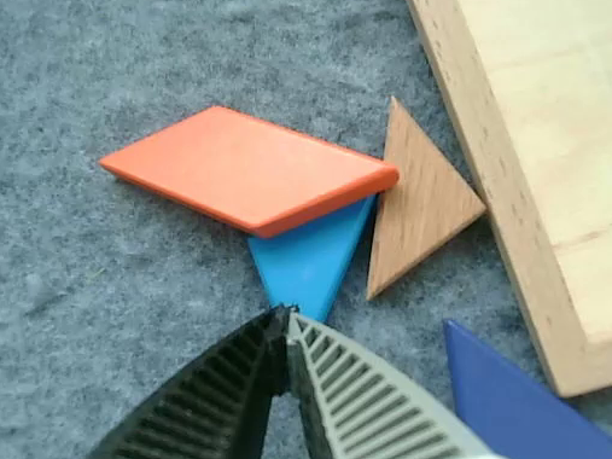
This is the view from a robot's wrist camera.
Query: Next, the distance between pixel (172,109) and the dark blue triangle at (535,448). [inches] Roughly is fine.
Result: Roughly 5 in in a straight line.
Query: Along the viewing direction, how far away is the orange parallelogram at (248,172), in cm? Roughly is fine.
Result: Its depth is about 12 cm.
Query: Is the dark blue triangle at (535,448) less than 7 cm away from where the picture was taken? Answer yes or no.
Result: no
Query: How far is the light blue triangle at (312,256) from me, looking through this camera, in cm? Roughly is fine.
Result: Close to 12 cm.
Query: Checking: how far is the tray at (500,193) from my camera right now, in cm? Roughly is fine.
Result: Depth: 12 cm.
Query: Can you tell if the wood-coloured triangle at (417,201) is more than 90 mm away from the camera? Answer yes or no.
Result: yes
